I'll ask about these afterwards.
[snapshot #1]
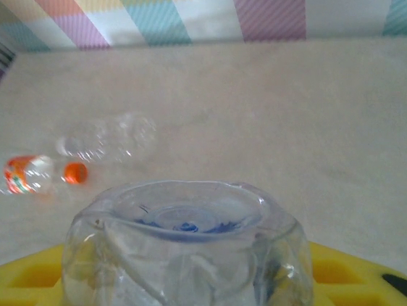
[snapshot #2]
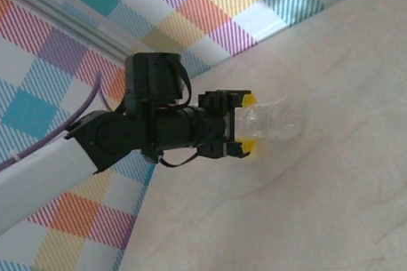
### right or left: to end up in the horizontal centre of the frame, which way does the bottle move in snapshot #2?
left

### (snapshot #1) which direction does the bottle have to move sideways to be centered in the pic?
right

